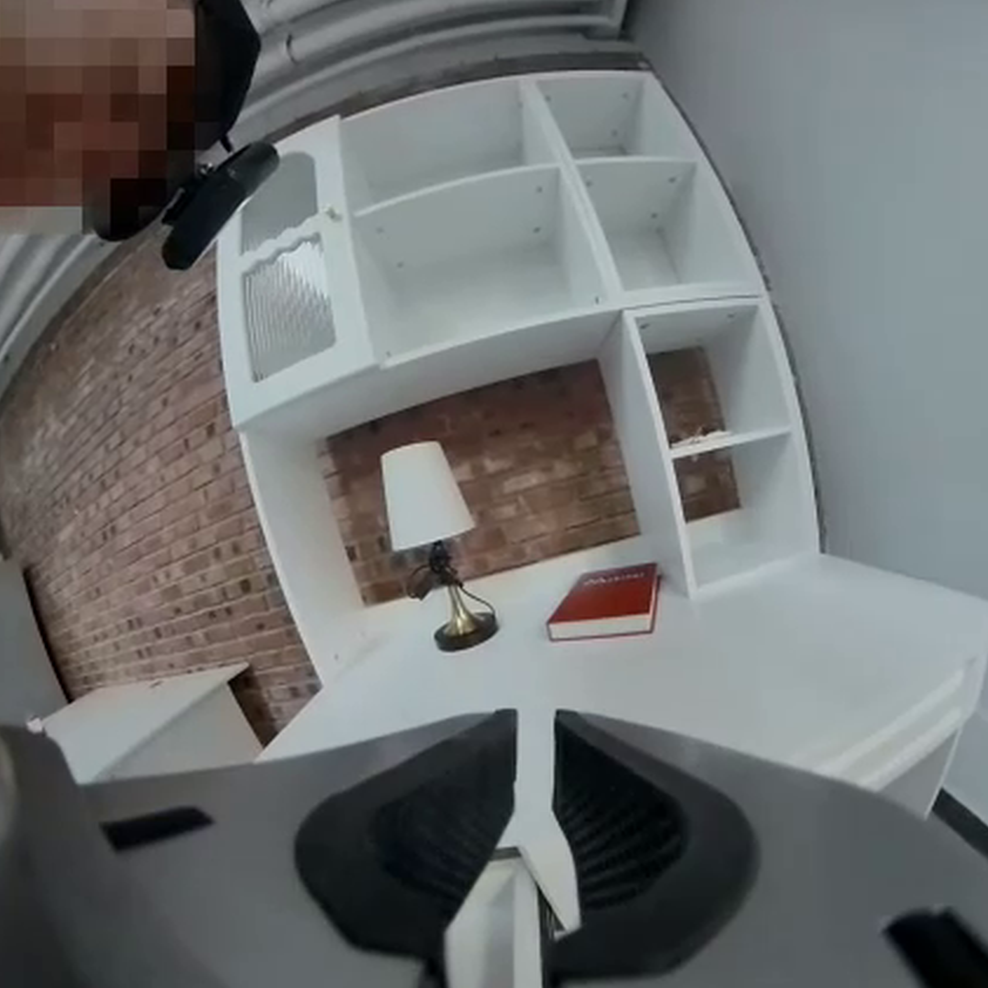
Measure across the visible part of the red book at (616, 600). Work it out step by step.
Actual size ≈ 17.6 cm
Edge pixels: (557, 606), (655, 597)
Size in the image = √((655 - 557)² + (606 - 597)²) = 98 px
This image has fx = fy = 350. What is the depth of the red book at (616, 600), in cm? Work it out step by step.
Distance from the camera = focal length × actual size / size in the image = 350 × 17.6 / 98 = 62.9 cm
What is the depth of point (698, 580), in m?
0.62
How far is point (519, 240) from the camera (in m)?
0.69
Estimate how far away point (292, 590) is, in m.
0.57
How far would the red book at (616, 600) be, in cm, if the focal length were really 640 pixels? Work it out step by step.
Distance from the camera = focal length × actual size / size in the image = 640 × 17.6 / 98 = 114.9 cm
